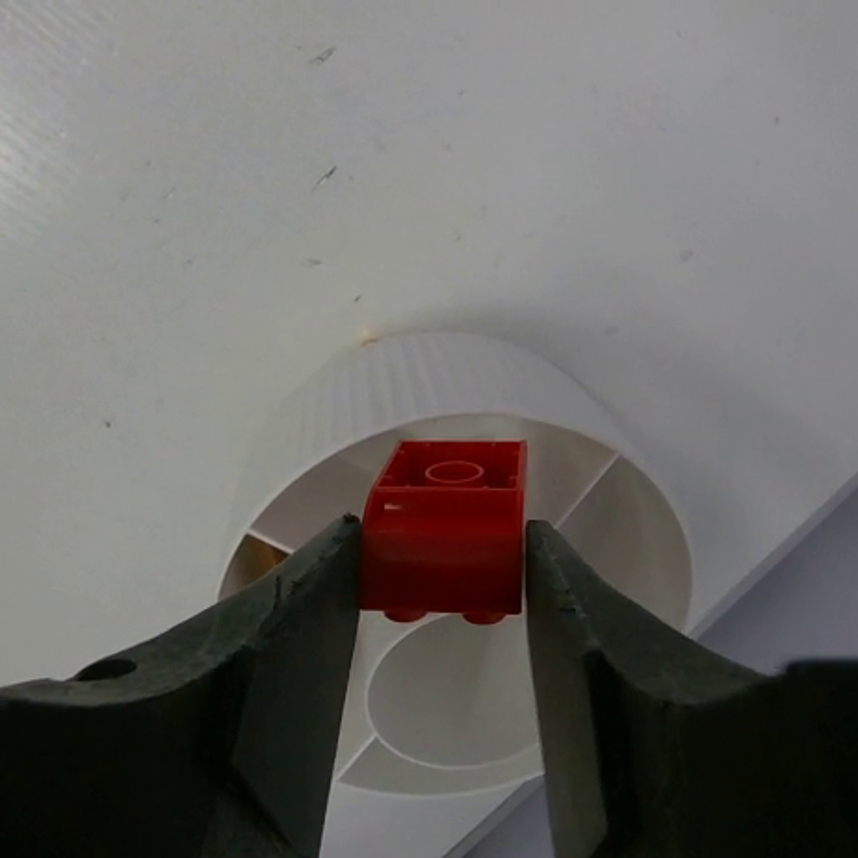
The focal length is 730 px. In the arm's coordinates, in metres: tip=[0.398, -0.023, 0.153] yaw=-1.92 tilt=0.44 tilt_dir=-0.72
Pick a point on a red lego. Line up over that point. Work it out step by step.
Red lego: pixel (444, 509)
Where the gripper would land: (439, 532)
Offset right in the picture ≈ 0.001 m
Offset up in the picture ≈ 0.005 m
Picture right, in the arm's axes = (cos(yaw), sin(yaw)) = (cos(-1.92), sin(-1.92)) = (-0.342, -0.940)
Picture up, in the arm's axes = (-sin(yaw), cos(yaw)) = (0.940, -0.342)
Move = offset right * picture right + offset up * picture up = 0.001 * (-0.342, -0.940) + 0.005 * (0.940, -0.342) = (0.004, -0.003) m
New position = tip + move = (0.398, -0.023) + (0.004, -0.003) = (0.402, -0.026) m
Length of the move = sqrt(0.004^2 + (-0.003)^2) = 0.005 m
Lined up before the move (within 0.02 m)? 0.005 < 0.02, so yes
